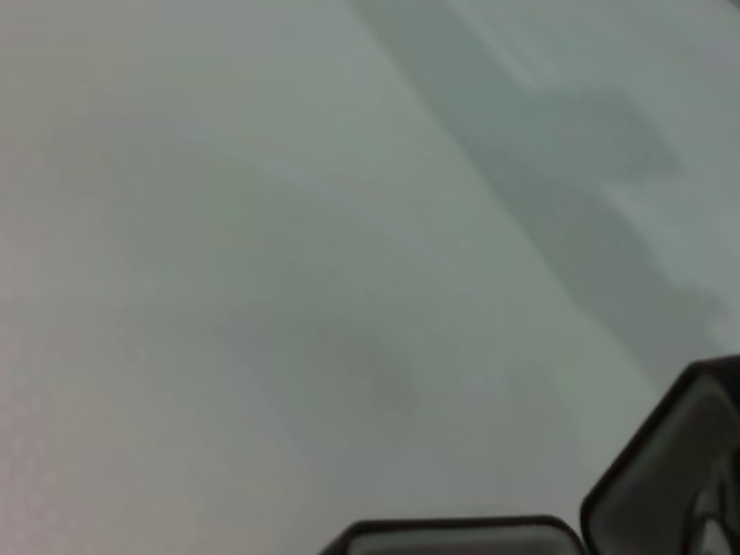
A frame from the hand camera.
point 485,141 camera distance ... 32.1 centimeters.
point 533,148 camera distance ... 33.7 centimeters.
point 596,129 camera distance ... 37.6 centimeters.
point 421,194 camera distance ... 28.4 centimeters.
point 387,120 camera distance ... 29.5 centimeters.
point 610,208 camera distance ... 34.6 centimeters.
